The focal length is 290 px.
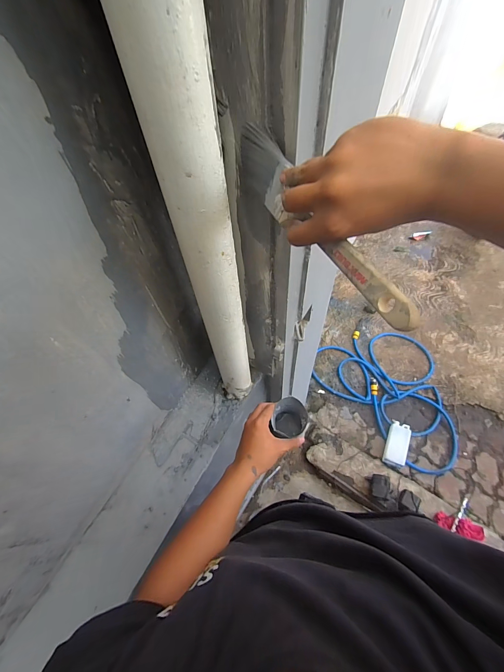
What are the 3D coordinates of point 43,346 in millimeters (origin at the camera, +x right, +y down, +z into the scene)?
(-269, 14, 378)

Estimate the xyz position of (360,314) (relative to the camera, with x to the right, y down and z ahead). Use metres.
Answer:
(0.731, -0.146, 1.980)

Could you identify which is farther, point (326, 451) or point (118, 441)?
point (326, 451)

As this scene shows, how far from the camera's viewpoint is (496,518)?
51.91 inches

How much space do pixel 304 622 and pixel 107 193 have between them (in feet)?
1.576

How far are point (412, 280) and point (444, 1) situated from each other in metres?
1.517

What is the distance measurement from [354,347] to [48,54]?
1.799m

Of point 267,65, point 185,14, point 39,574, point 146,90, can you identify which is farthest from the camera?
point 39,574

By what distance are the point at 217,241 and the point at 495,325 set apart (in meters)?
2.175

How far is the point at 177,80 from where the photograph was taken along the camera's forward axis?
0.778 ft

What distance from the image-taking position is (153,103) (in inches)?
9.86

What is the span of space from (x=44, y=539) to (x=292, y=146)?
0.734 m

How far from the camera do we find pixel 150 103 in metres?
0.251

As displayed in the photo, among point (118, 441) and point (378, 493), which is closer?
point (118, 441)

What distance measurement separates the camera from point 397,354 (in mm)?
1806

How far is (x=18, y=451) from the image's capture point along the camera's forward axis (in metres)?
0.407

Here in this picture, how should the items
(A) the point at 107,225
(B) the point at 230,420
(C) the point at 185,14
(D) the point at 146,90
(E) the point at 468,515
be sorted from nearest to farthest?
(C) the point at 185,14, (D) the point at 146,90, (A) the point at 107,225, (B) the point at 230,420, (E) the point at 468,515

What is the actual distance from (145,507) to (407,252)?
2354 millimetres

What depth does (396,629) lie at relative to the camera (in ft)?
0.669

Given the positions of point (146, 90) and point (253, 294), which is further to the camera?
point (253, 294)

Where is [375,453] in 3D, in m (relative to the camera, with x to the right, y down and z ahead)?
(0.628, 0.598, 1.492)

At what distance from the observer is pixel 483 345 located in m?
1.813

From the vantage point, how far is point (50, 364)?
398 millimetres
